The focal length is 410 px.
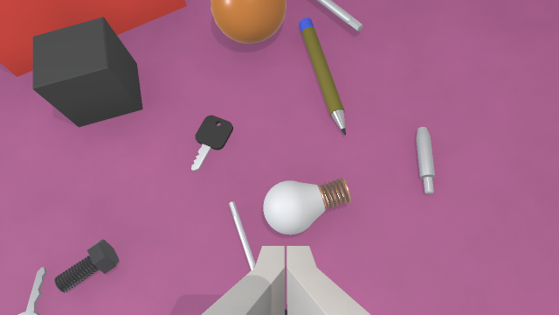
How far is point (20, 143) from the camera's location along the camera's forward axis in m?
0.319

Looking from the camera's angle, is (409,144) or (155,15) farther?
(155,15)

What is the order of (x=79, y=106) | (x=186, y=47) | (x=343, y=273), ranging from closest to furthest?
(x=343, y=273)
(x=79, y=106)
(x=186, y=47)

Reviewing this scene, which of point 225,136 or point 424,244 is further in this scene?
point 225,136

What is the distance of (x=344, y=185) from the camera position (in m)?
0.253

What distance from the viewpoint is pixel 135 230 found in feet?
0.920

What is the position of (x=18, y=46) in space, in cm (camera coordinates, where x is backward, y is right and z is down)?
(-32.2, -20.3, -8.6)

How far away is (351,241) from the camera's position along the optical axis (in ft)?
0.859

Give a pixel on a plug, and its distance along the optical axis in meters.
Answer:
(425, 158), 0.268 meters

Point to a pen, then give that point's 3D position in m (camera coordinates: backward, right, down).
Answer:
(323,73), at (-0.301, 0.032, -0.061)

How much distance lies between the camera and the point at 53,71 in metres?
0.271

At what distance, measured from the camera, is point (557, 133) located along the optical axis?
274 mm

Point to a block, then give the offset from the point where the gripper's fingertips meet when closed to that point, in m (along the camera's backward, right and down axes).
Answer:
(86,73), offset (-0.086, -0.128, -0.103)

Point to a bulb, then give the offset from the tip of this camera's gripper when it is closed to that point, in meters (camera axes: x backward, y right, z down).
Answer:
(301, 204), offset (-0.061, 0.010, -0.021)

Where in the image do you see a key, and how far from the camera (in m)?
(211,137), 0.299 m

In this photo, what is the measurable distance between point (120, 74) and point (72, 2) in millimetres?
77

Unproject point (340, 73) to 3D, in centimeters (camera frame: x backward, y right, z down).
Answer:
(-31.2, 4.6, -6.4)

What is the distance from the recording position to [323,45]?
1.060 feet

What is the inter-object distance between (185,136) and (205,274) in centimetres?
10.2

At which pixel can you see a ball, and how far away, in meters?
[249, 18], 0.289 meters

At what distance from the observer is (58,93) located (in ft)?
0.912

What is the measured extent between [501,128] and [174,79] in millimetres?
242

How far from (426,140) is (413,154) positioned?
0.013 meters
